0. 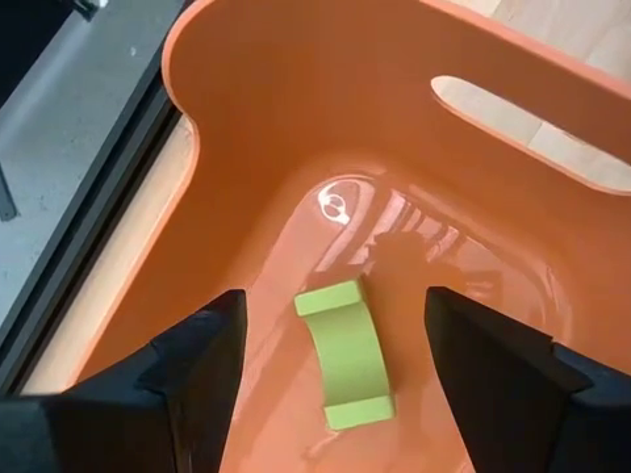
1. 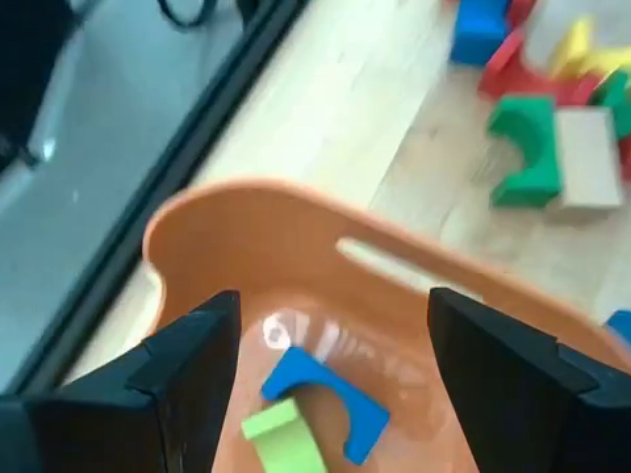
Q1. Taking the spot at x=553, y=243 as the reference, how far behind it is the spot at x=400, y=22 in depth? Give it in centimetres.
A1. 5.4 centimeters.

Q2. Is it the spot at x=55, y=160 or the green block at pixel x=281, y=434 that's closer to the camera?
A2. The green block at pixel x=281, y=434.

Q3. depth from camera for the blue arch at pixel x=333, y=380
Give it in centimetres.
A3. 21.2 centimeters.

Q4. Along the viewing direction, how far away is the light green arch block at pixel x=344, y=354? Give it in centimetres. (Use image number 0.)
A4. 19.1 centimeters.

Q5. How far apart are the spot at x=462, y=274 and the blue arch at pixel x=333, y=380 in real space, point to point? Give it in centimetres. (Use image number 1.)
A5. 9.8 centimeters.

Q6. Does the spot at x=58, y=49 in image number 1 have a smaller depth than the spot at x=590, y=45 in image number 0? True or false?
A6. False.

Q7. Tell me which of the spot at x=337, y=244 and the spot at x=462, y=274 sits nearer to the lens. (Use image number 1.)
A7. The spot at x=462, y=274.

